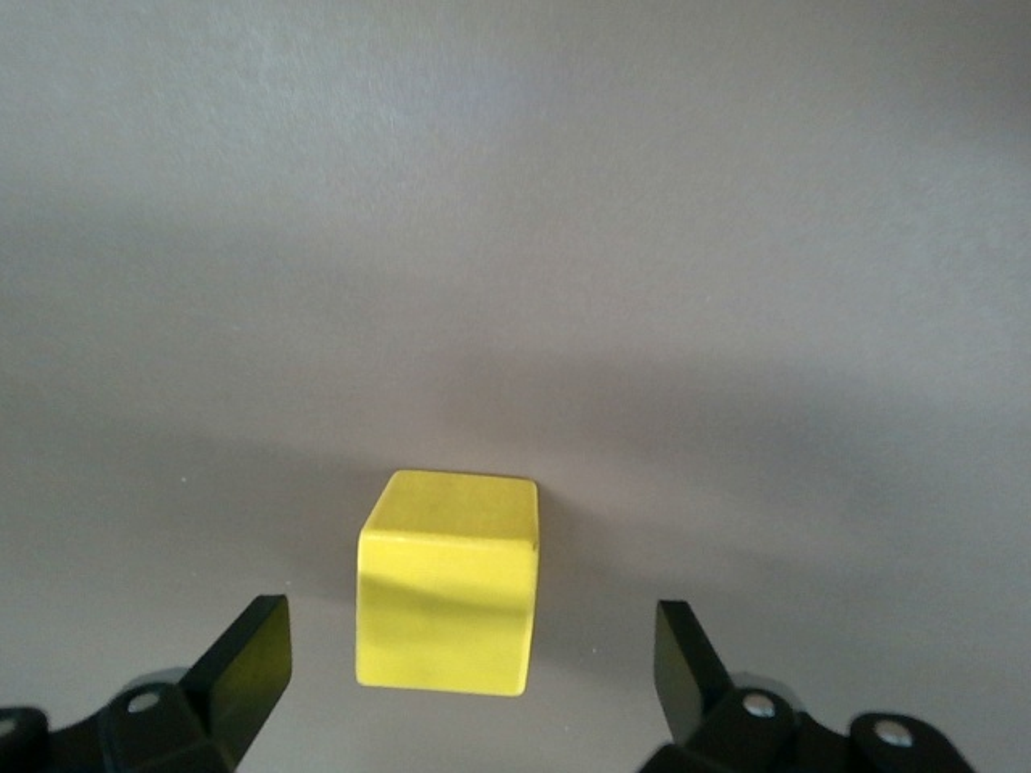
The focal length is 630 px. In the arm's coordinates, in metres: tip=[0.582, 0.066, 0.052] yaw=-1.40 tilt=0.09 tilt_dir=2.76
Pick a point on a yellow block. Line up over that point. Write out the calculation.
Yellow block: pixel (448, 604)
Going straight down, the gripper lands at: (481, 598)
Gap right in the image ≈ -0.009 m
Gap up in the image ≈ -0.003 m
Image right, in the arm's axes = (cos(yaw), sin(yaw)) = (cos(-1.40), sin(-1.40)) = (0.170, -0.985)
Image up, in the arm's axes = (-sin(yaw), cos(yaw)) = (0.985, 0.170)
Move = gap right × image right + gap up × image up = -0.009 × (0.170, -0.985) + (-0.003) × (0.985, 0.170) = (-0.004, 0.008) m
Target = tip + move = (0.582, 0.066) + (-0.004, 0.008) = (0.578, 0.074) m
Length of the move = √((-0.004)² + 0.008²) = 0.009 m
Lined up before the move (within 0.02 m)? 0.009 < 0.02, so yes
